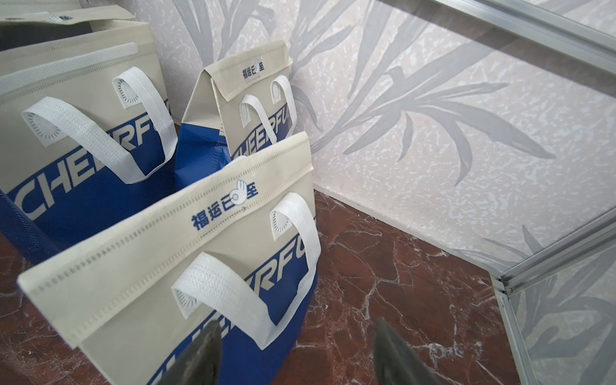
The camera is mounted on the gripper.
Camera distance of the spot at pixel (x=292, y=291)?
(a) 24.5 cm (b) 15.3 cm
(a) 24.5 cm
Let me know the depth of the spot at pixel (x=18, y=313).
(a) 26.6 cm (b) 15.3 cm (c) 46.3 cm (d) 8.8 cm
(a) 26.6 cm
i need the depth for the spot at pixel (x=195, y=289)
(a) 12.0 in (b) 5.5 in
(b) 5.5 in
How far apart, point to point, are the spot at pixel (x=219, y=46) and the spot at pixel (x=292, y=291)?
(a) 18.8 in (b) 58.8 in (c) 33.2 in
(a) 18.8 in
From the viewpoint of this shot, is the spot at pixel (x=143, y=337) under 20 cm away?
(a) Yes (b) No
(a) Yes
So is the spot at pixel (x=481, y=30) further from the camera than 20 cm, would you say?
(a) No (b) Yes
(b) Yes
